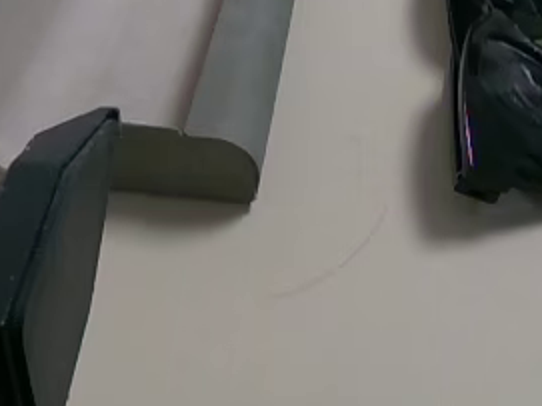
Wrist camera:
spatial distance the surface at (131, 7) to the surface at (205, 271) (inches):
5
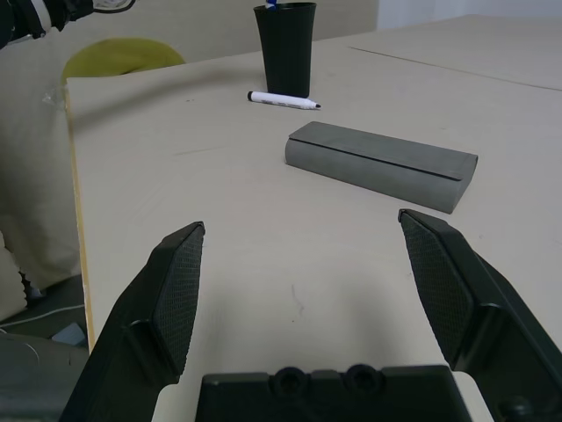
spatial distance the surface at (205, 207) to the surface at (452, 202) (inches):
8
